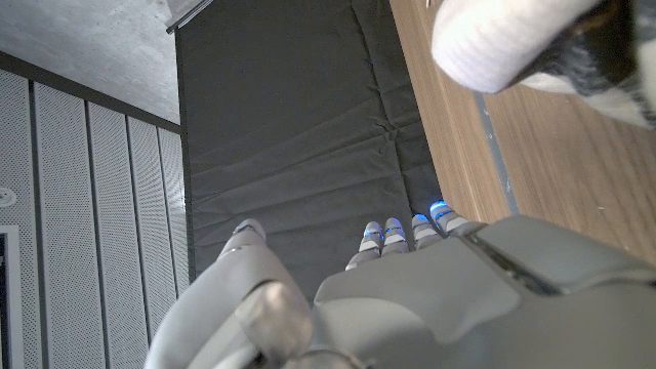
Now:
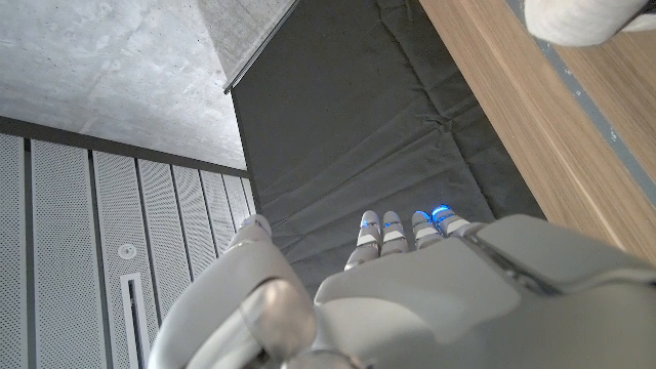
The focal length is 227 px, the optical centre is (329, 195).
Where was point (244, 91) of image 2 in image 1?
[191, 37]
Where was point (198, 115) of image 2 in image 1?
[129, 48]
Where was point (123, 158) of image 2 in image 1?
[9, 75]
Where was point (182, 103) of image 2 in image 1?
[107, 27]
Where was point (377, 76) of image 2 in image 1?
[337, 64]
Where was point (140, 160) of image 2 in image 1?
[39, 84]
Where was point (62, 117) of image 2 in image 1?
out of view
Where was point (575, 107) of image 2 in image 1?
[487, 148]
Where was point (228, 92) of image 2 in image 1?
[171, 32]
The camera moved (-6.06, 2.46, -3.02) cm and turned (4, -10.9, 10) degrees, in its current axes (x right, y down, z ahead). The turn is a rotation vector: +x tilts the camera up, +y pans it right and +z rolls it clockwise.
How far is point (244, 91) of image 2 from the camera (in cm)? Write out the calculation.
In image 1: (191, 37)
Lens distortion: small, but non-square pixels can throw off triangulation
Depth by eye ≈ 113.4 cm
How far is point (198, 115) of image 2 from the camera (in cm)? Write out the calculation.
In image 1: (129, 48)
Lens distortion: small, but non-square pixels can throw off triangulation
Depth by eye ≈ 134.7 cm
